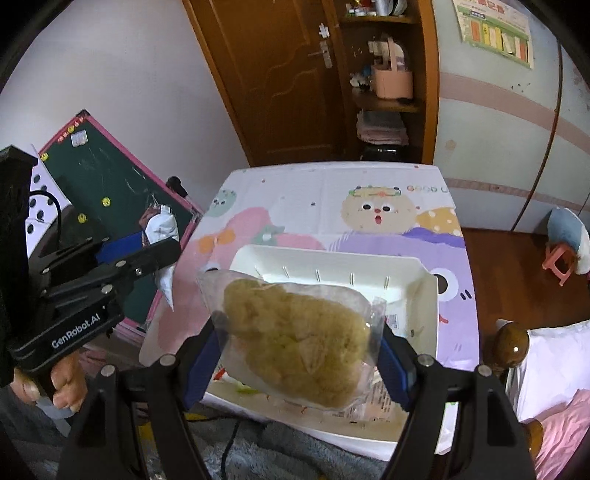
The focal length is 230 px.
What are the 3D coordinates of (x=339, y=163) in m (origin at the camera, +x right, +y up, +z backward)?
(0.125, 0.265, -0.611)

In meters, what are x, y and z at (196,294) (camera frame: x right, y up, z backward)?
(-0.217, -0.087, -0.454)

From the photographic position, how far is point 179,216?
2.549 feet

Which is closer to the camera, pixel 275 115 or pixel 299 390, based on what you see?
pixel 299 390

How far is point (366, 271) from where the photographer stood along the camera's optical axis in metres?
0.34

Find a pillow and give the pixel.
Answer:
[553,354]

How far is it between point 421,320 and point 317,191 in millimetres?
394

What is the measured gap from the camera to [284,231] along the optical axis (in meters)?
0.50

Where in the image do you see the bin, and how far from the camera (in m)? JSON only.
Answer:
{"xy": [332, 265], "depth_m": 0.358}

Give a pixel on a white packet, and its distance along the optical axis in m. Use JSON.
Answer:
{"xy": [162, 228], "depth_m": 0.153}

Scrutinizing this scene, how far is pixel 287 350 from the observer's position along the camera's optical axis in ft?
0.33

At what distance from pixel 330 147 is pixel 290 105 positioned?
0.45m

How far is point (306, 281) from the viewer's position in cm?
40.8

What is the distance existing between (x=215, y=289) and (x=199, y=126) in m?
1.47

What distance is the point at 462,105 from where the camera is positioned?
0.57 m

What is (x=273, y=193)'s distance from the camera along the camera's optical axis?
59.1 cm

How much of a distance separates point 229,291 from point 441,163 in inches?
43.83

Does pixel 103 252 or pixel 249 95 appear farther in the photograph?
pixel 249 95

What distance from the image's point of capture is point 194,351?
0.274 ft
